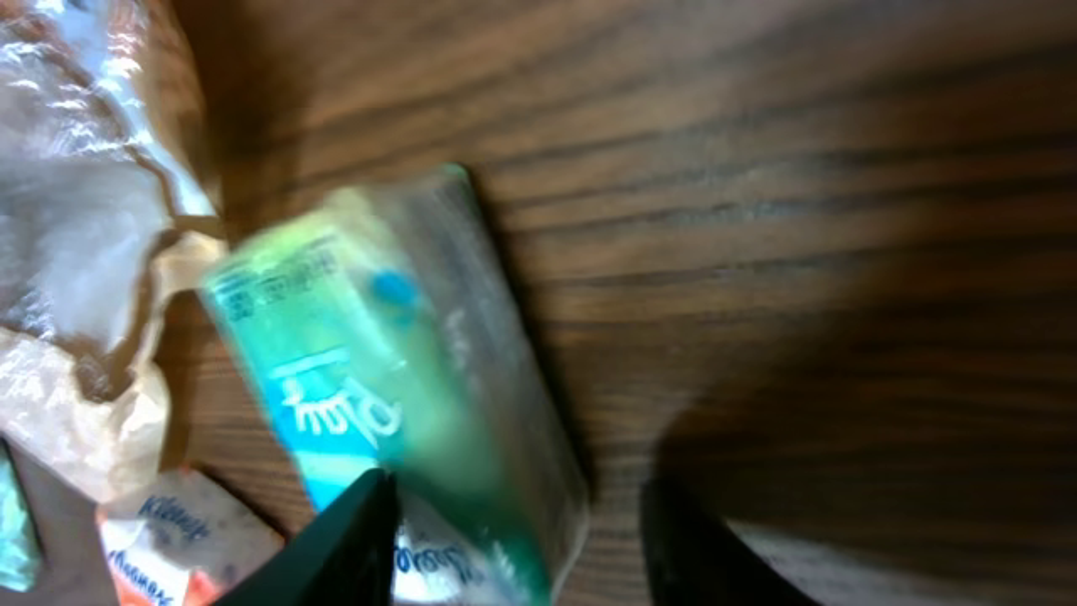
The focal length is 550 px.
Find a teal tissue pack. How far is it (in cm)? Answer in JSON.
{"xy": [360, 305], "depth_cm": 8.1}
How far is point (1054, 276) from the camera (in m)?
0.065
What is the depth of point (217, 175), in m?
0.131
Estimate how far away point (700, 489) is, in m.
0.096
